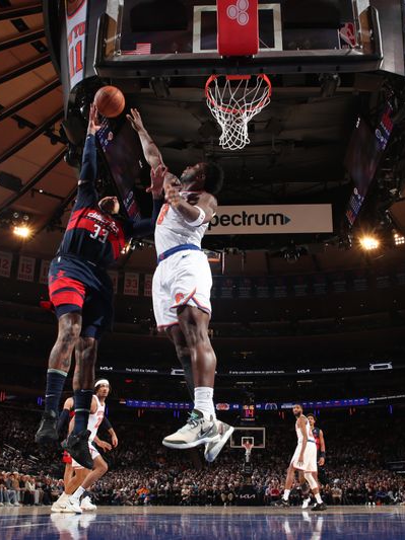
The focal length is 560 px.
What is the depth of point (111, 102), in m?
5.438
